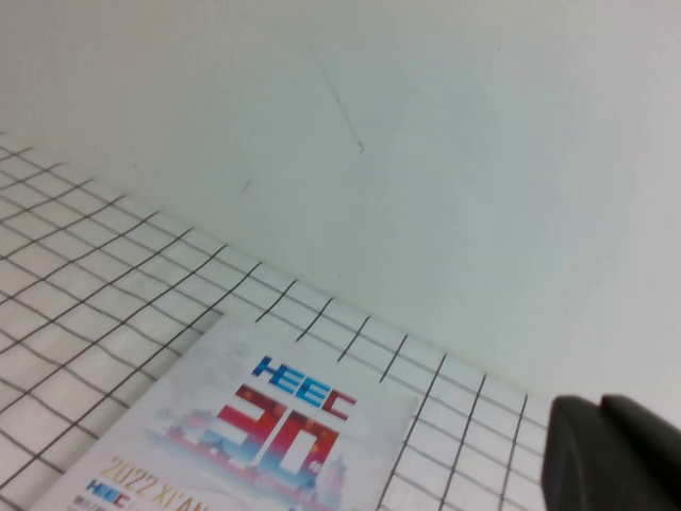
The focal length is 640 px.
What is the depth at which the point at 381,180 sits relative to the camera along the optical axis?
64.4cm

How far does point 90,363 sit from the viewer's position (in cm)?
56.7

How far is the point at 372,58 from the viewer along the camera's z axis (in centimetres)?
57.8

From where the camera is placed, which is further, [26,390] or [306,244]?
[306,244]

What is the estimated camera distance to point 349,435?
1.871 ft

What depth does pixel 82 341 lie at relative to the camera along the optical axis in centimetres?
58.6

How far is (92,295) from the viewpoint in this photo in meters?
0.64

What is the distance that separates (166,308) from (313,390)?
0.17m

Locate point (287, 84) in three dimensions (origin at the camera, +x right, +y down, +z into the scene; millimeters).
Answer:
(-49, -180, 629)

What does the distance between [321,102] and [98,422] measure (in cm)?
34.9

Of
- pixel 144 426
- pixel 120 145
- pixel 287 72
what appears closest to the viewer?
pixel 144 426

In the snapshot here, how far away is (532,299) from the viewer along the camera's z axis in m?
0.65

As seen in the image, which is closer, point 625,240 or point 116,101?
point 625,240

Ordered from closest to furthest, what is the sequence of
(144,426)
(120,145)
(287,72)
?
(144,426) < (287,72) < (120,145)

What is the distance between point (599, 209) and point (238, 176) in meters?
0.37

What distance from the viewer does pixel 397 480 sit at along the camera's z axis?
0.56 meters

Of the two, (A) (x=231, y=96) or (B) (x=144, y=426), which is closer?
(B) (x=144, y=426)

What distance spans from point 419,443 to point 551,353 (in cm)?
17.7

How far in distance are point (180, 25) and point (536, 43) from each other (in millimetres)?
344

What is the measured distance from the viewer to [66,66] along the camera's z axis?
2.392ft

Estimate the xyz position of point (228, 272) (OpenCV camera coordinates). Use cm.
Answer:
(-12.6, 0.3, 73.3)

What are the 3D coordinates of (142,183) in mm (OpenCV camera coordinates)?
(-235, -103, 776)

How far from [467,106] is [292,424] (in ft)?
1.04
